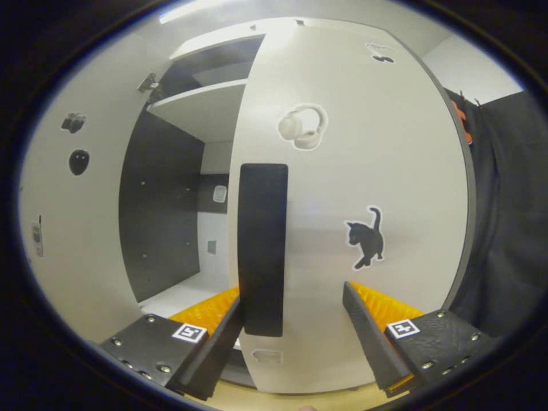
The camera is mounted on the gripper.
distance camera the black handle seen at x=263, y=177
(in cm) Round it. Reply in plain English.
The black handle seen at x=263, y=177 has a depth from the camera of 11 cm.

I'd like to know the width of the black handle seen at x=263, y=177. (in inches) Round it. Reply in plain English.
The real-world width of the black handle seen at x=263, y=177 is close to 1 in.

